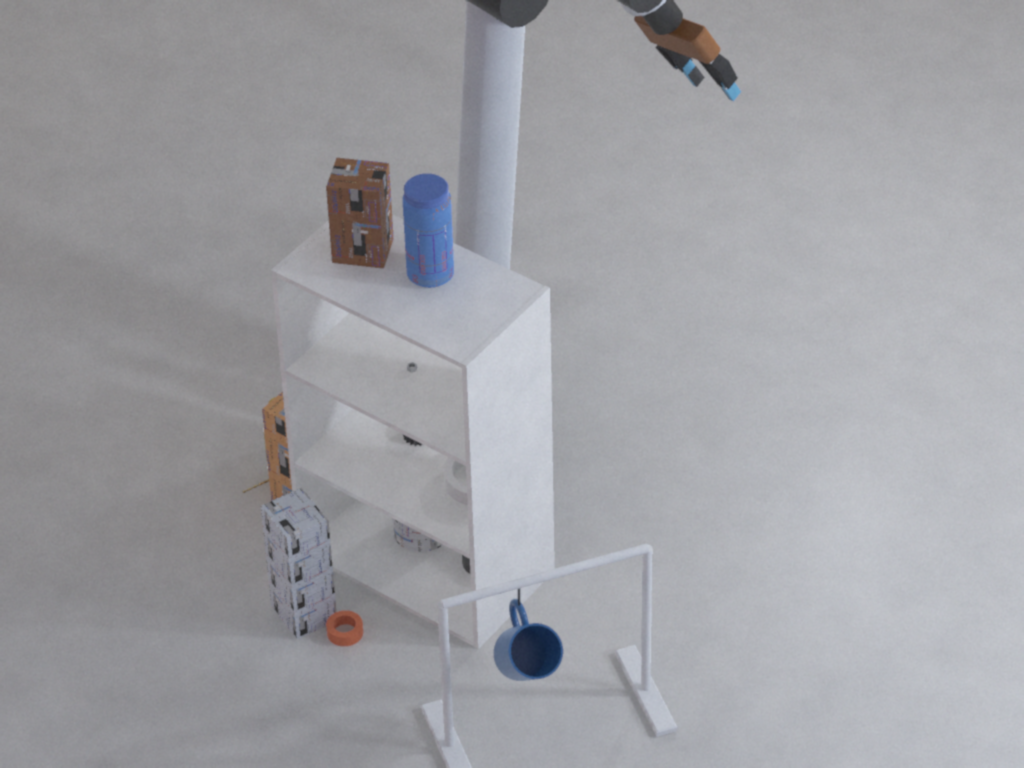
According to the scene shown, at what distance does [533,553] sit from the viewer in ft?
14.86

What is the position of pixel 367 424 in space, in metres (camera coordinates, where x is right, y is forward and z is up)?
(-0.205, 4.570, -0.057)

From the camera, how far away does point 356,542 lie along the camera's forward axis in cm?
464.9

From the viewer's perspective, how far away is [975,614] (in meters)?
4.54

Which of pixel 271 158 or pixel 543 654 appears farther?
pixel 271 158

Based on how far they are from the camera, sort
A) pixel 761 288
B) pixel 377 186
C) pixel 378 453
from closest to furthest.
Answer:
pixel 377 186 < pixel 378 453 < pixel 761 288

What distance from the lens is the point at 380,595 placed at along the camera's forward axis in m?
4.58

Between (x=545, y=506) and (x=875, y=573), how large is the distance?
0.49 metres

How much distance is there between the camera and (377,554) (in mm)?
4631

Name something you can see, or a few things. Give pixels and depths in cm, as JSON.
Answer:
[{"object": "jar", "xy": [428, 230], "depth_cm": 416.5}]

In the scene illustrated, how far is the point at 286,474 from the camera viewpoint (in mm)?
4610

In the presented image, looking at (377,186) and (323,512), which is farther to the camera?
(323,512)

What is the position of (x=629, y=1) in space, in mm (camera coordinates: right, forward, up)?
(168, 4595, 546)

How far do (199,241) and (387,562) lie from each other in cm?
78.5

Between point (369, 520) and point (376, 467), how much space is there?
0.633ft

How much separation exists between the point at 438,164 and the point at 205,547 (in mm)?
915

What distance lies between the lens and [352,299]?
4.23 metres

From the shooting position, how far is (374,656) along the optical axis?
14.768 feet
